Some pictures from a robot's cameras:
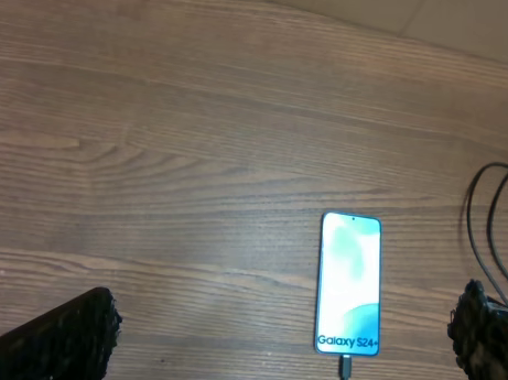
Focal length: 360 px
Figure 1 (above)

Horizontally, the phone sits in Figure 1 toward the right.
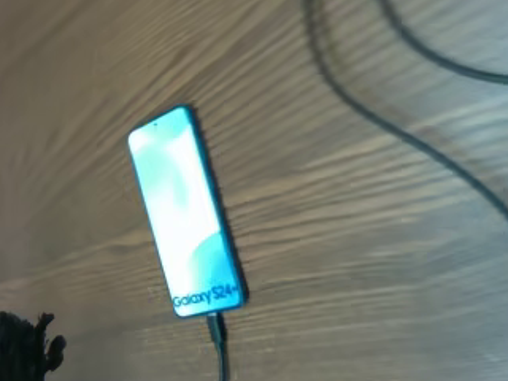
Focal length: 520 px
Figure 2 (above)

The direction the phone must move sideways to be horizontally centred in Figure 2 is right.
